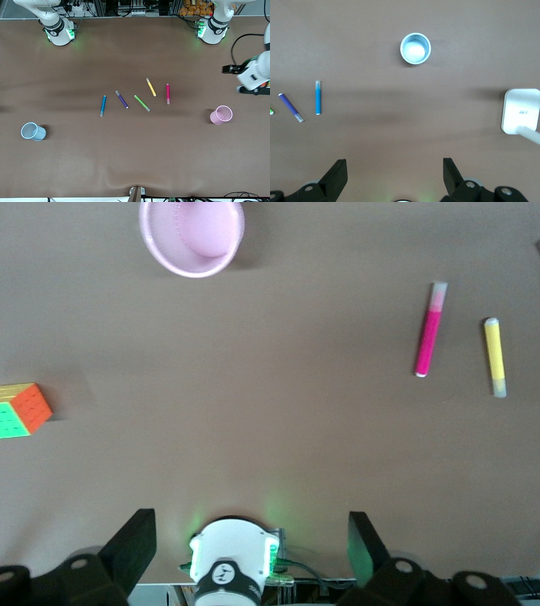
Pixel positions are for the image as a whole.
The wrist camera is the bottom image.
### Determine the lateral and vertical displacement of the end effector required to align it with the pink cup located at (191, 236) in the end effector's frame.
Left 85 millimeters, up 244 millimeters.

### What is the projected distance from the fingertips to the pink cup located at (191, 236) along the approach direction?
Approximately 239 millimeters.

